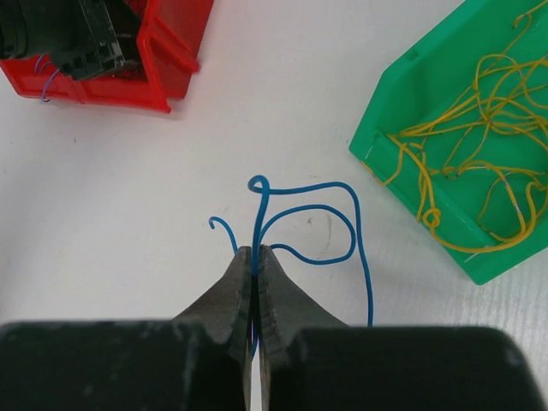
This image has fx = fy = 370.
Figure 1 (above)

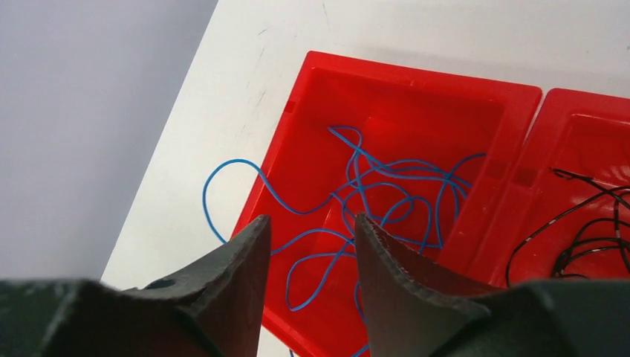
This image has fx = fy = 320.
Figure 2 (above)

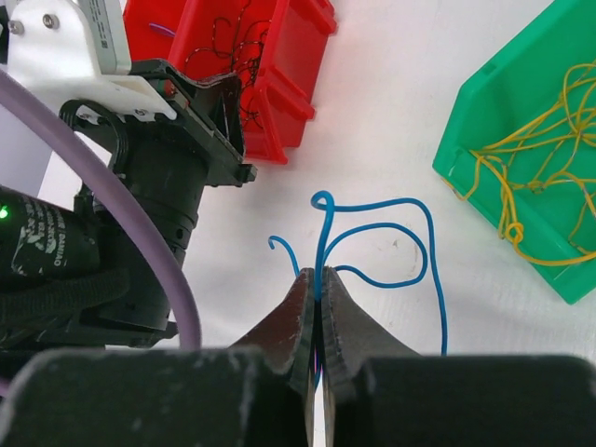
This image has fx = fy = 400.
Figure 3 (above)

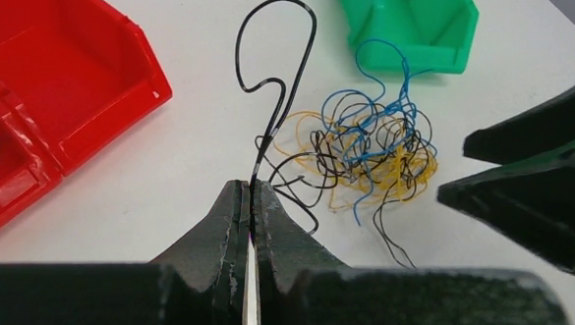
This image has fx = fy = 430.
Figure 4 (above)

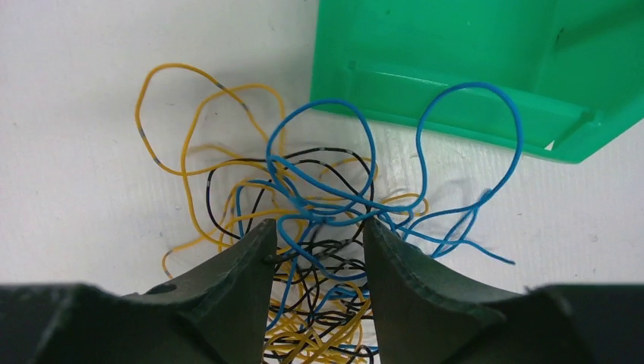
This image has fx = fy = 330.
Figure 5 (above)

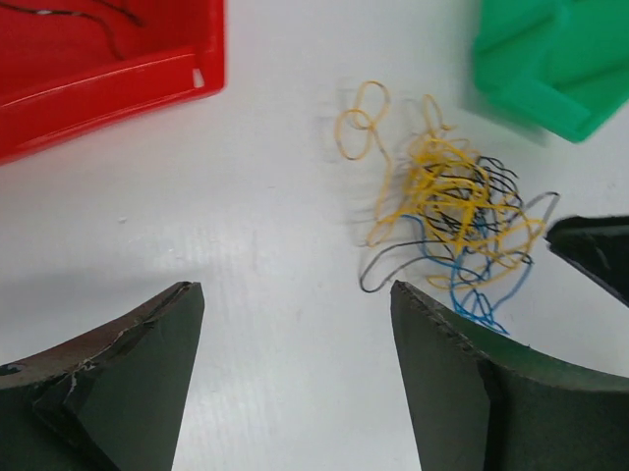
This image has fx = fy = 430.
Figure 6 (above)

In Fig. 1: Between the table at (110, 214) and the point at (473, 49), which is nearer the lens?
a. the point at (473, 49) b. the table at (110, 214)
a.

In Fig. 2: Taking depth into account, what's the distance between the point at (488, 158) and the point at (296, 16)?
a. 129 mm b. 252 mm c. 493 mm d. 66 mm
b.

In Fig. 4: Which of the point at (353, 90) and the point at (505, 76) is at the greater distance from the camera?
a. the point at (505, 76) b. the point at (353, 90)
a.

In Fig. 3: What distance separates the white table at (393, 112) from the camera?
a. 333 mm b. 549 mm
a.

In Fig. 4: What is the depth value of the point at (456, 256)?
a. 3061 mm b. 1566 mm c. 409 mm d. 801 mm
c.

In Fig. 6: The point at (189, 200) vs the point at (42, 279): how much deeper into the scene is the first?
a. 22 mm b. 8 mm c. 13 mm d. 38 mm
d.

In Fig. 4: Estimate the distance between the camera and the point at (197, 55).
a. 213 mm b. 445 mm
b.

